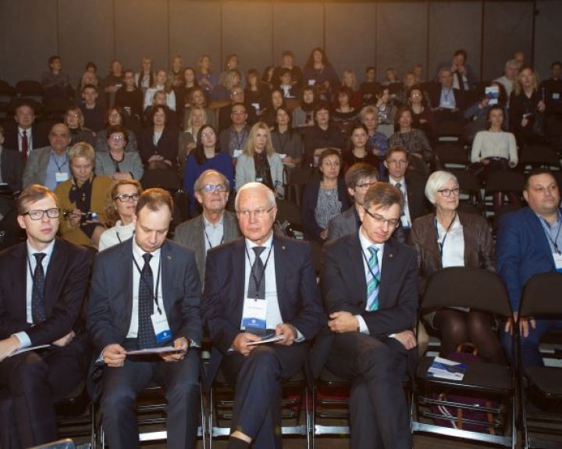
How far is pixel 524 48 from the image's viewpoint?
45.9ft

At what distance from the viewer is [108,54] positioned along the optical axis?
1382 centimetres

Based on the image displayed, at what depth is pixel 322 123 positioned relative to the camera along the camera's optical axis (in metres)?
8.56

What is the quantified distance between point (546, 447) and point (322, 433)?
1.19 meters

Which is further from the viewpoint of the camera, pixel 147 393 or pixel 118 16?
pixel 118 16

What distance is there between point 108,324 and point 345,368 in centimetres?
128

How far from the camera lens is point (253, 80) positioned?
10.7 meters

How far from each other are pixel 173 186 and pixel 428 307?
3.76m

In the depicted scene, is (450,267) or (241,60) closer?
(450,267)

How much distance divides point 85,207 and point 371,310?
2.76 m

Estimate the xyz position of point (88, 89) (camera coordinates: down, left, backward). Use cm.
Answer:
(-194, 276, -956)

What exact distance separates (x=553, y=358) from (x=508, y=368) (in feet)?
2.63

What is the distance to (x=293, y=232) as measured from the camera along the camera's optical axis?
19.3 feet

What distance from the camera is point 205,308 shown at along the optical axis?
369cm

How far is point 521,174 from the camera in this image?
6988 mm

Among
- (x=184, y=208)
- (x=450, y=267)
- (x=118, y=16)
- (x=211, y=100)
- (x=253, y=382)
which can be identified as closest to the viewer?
(x=253, y=382)

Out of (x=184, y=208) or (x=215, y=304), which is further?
(x=184, y=208)

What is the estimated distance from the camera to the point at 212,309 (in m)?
3.67

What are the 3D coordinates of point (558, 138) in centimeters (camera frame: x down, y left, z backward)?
(-121, -391, -938)

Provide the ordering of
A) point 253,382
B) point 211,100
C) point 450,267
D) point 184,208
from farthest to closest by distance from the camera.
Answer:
point 211,100 > point 184,208 > point 450,267 > point 253,382

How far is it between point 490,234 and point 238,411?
2.31 meters

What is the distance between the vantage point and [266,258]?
3.76m

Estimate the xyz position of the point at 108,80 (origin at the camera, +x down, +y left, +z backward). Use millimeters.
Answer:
(-2549, 3054, -11812)
